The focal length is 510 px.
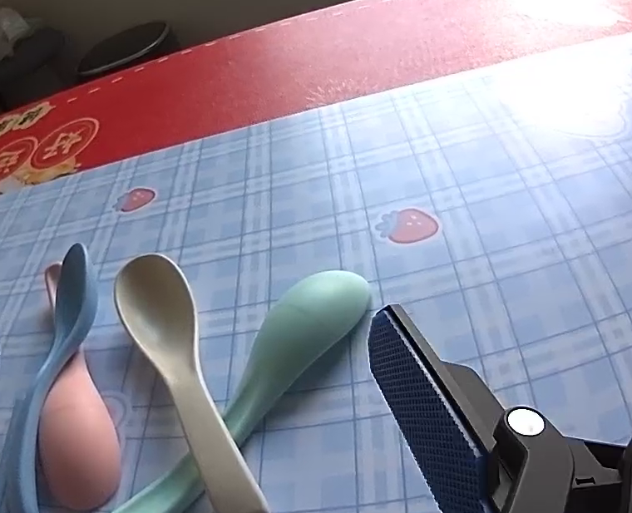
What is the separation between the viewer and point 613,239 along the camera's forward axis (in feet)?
0.686

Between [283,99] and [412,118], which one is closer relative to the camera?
[412,118]

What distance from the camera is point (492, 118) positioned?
29.2 centimetres

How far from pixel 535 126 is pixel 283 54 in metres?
0.244

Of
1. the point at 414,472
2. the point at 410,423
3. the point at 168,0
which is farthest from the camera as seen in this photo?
the point at 168,0

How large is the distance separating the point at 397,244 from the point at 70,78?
1.188 m

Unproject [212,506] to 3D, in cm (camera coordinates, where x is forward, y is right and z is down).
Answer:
(15.8, -3.0, 8.6)

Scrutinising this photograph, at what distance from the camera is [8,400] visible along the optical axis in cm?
21.9

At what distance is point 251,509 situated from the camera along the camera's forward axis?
0.155 meters

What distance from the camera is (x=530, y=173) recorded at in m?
0.252

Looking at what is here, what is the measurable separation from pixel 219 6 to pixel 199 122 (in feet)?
2.922

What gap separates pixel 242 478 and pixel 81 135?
372mm

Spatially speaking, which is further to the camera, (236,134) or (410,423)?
(236,134)

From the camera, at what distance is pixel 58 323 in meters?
0.234

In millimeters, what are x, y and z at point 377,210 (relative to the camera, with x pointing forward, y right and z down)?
(263, 32, -23)

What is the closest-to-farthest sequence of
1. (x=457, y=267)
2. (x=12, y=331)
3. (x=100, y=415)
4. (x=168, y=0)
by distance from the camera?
(x=100, y=415), (x=457, y=267), (x=12, y=331), (x=168, y=0)

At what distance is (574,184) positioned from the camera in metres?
0.239

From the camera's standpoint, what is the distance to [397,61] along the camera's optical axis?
368mm

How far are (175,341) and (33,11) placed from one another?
1.235 m

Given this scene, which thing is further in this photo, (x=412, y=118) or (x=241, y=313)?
(x=412, y=118)

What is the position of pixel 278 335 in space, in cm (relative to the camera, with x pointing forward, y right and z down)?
(20.3, -1.4, 3.1)

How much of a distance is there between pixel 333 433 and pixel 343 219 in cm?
11.7

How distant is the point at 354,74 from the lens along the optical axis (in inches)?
14.56
